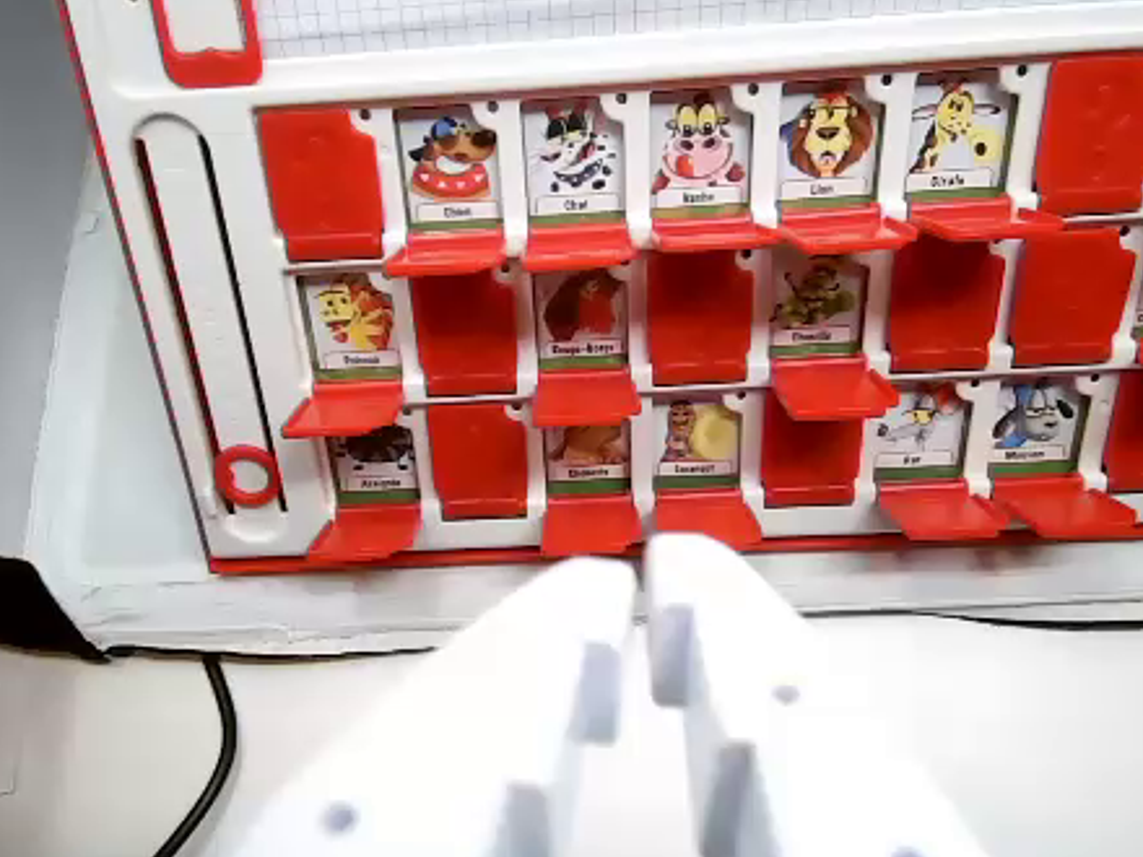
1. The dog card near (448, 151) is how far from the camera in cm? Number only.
22.9
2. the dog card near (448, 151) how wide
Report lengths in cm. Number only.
2.4
